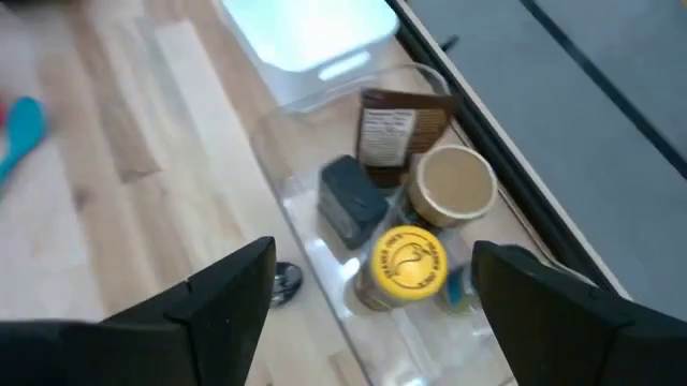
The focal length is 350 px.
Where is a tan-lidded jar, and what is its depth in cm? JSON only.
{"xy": [455, 182], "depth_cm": 25.0}
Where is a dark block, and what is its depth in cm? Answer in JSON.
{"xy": [352, 205], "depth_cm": 26.7}
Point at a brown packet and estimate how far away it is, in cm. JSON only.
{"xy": [399, 129], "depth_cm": 28.6}
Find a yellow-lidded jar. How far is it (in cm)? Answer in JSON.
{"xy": [408, 263], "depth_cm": 22.4}
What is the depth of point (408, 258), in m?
0.225
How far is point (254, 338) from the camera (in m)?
0.089
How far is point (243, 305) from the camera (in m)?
0.080
